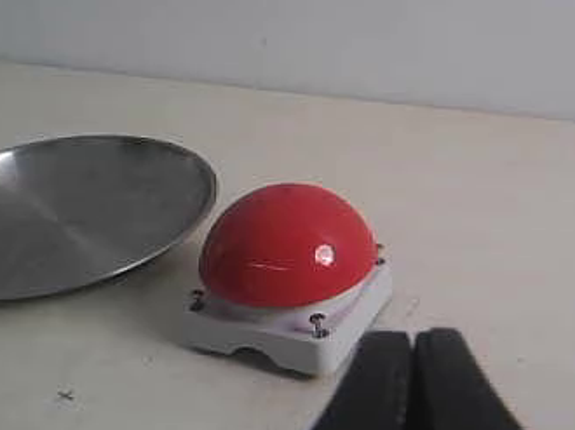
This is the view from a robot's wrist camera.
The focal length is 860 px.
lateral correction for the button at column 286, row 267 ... left
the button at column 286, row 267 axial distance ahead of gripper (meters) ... 0.260
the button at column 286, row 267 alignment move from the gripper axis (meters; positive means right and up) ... [-0.053, -0.118]
